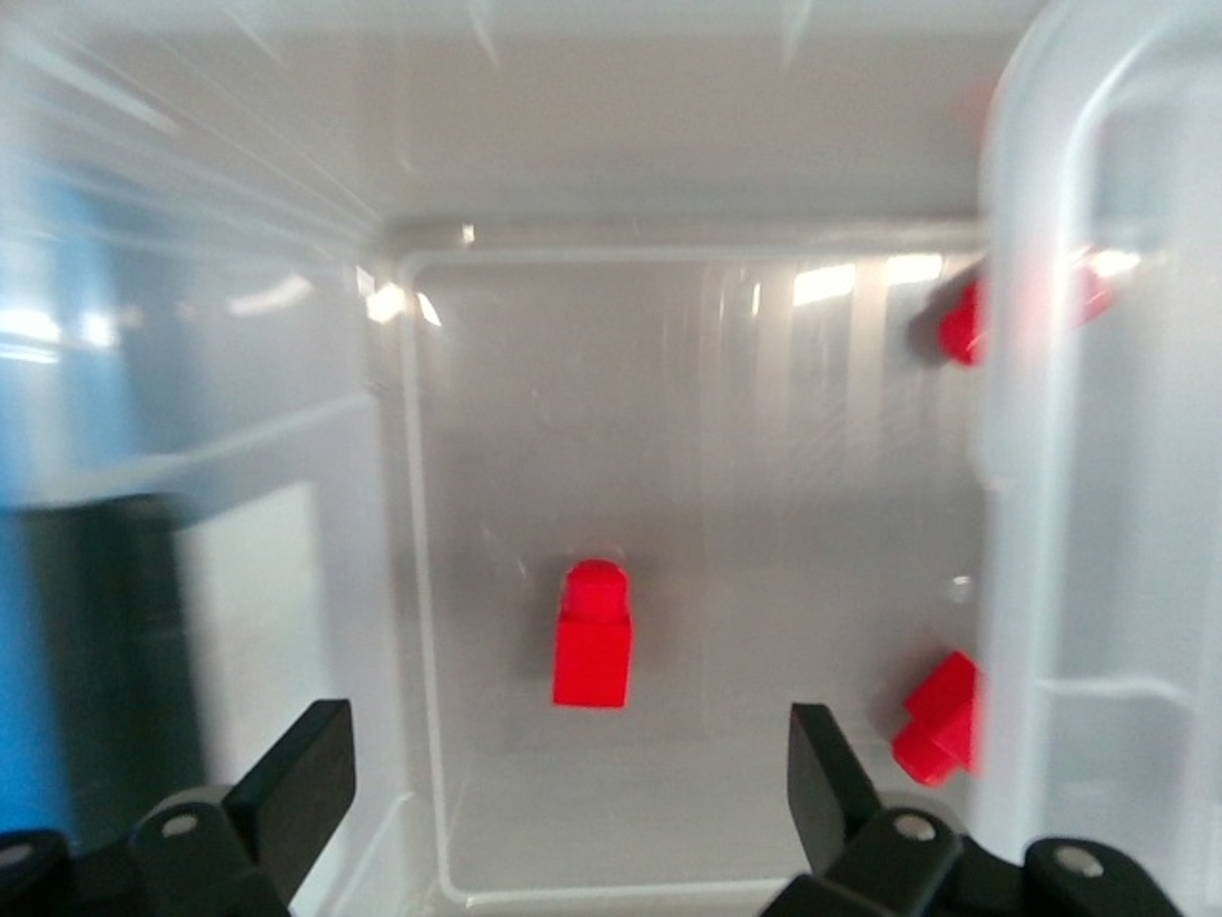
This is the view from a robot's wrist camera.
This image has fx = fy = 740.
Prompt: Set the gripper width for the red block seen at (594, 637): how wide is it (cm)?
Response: 3.1

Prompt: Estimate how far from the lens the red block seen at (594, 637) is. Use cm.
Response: 30.2

